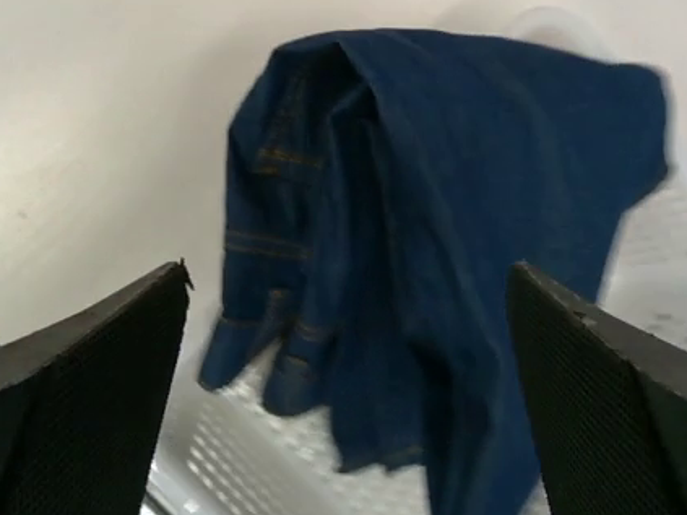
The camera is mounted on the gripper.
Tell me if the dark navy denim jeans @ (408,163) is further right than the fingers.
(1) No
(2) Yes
2
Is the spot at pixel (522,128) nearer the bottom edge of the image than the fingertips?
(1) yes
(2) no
2
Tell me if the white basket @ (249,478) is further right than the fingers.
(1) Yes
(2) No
2
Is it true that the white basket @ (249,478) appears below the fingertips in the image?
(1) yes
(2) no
1
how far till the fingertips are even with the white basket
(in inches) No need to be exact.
1 inch
